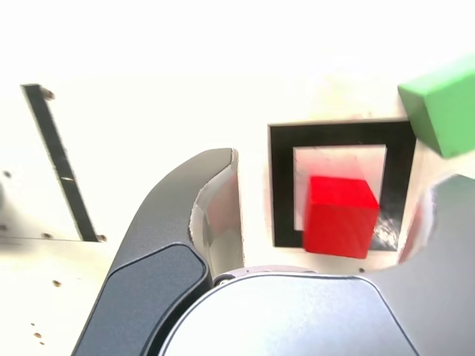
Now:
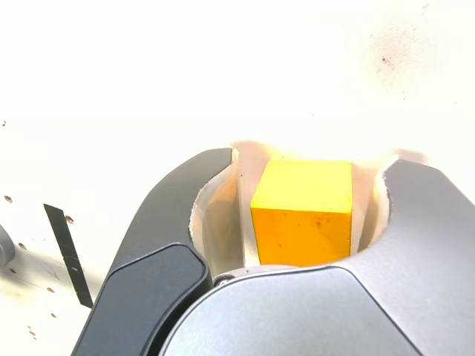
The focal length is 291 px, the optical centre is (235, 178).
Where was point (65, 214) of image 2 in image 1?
[45, 91]
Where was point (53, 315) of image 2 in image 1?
[58, 286]
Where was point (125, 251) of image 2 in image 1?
on the gripper
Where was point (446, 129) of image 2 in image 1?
out of view
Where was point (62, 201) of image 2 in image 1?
[39, 70]
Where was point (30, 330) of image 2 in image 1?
[38, 332]
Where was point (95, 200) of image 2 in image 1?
[71, 46]
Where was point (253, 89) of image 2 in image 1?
out of view
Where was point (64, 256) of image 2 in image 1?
[53, 166]
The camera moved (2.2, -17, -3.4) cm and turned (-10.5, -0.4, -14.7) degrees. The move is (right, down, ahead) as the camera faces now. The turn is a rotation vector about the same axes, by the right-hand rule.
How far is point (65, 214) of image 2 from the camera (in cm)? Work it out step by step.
Same point in image 1: (45, 91)
Lens distortion: small
Corrected for the turn = (45, 91) rotated by (10.5, 0.4, 14.7) degrees = (68, -21)
Disparity in y = -21 - 214 = -235 px
Pixels from centre = -21 - 178 = -199 px
Depth = (focal length * move down - pixels from centre * move ahead) / disparity = (291 * (-17) - (-199) * (-3.4)) / (-235) = (-4947 - 676.6) / (-235) = -5623.6 / (-235) = 23.9 cm
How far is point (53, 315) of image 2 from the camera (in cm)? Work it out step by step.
Same point in image 1: (58, 286)
Lens distortion: small
Corrected for the turn = (58, 286) rotated by (10.5, 0.4, 14.7) degrees = (53, 183)
Disparity in y = 183 - 315 = -132 px
Pixels from centre = 183 - 178 = 5 px
Depth = (focal length * move down - pixels from centre * move ahead) / disparity = (291 * (-17) - 5 * (-3.4)) / (-132) = (-4947 - (-17)) / (-132) = -4930 / (-132) = 37.3 cm
